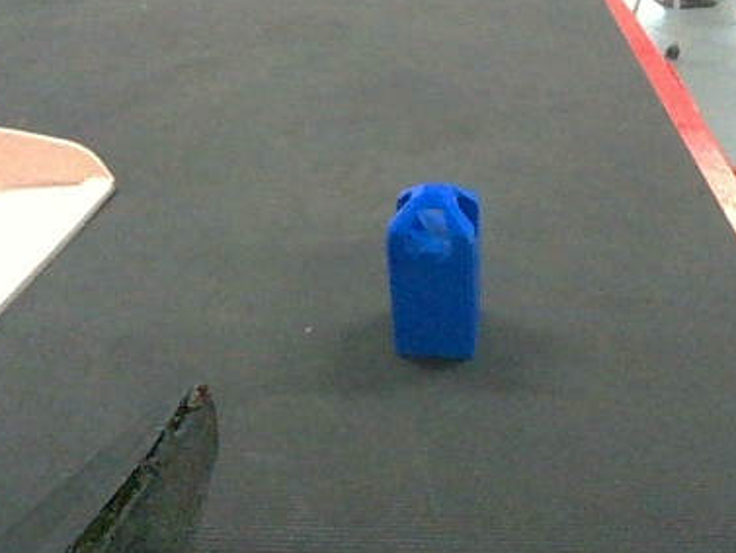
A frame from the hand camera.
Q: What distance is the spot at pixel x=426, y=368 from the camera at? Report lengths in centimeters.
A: The spot at pixel x=426, y=368 sits about 43.4 centimeters away.
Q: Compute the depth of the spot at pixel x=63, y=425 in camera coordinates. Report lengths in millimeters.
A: It's 421 millimeters away.
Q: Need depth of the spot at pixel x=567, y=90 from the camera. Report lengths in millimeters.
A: I'd estimate 782 millimeters.
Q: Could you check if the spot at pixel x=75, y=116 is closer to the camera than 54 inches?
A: yes
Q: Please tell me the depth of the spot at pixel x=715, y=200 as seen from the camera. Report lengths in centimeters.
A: Roughly 57.0 centimeters.
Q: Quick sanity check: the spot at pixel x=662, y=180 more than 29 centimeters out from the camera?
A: yes
